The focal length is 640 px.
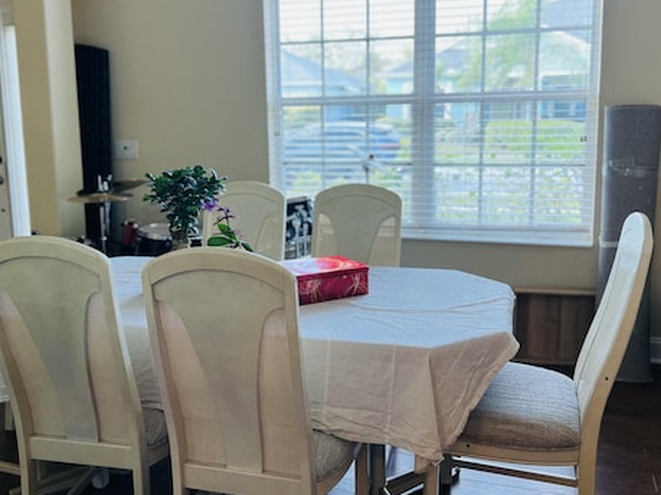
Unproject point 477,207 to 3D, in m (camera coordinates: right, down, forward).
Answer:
(0.82, -0.22, 3.62)

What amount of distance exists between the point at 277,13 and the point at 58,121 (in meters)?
1.44

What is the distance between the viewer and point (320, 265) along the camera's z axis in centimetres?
217

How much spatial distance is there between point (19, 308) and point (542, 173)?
2681 mm

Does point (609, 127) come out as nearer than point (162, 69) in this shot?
Yes

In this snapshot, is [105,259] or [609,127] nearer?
[105,259]

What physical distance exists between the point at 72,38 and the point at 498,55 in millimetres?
2496

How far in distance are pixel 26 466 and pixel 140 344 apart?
0.49 metres

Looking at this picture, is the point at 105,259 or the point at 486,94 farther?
the point at 486,94

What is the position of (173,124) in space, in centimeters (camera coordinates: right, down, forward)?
(-98, -77, 398)

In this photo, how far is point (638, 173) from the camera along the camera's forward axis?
3127mm

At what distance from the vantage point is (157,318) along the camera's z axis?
161cm

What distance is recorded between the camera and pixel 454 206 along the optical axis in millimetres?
3654

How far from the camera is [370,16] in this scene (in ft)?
11.7

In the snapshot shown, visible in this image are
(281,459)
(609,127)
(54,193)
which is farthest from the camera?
(54,193)

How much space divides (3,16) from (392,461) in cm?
372

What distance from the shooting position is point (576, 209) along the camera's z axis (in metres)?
3.47

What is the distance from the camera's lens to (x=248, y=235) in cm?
299

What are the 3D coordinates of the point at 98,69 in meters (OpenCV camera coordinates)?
(-1.45, -1.11, 3.93)

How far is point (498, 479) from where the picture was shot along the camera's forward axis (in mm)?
2420

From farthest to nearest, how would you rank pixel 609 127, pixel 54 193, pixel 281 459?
pixel 54 193, pixel 609 127, pixel 281 459

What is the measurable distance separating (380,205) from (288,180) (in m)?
1.22

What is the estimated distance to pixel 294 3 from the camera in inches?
146
